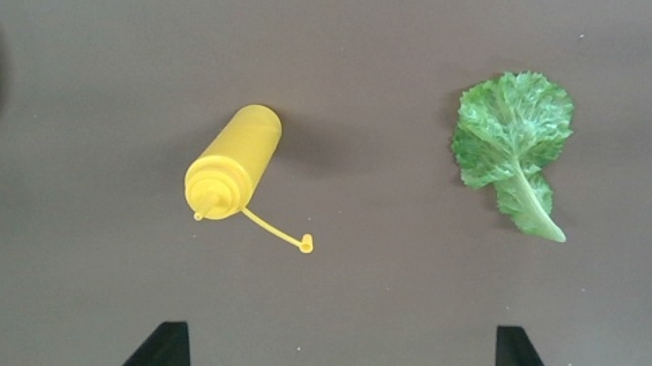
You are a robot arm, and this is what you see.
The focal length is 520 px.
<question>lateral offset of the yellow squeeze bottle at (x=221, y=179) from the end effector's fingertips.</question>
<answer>left by 9.7 cm</answer>
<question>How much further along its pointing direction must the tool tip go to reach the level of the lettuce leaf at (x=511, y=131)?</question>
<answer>32.5 cm</answer>
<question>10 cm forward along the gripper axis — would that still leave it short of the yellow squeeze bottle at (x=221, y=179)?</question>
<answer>yes</answer>
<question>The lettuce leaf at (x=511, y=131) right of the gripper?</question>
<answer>yes</answer>
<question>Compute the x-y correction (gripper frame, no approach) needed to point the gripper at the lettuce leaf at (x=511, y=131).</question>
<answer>right by 13.4 cm, up by 3.7 cm</answer>
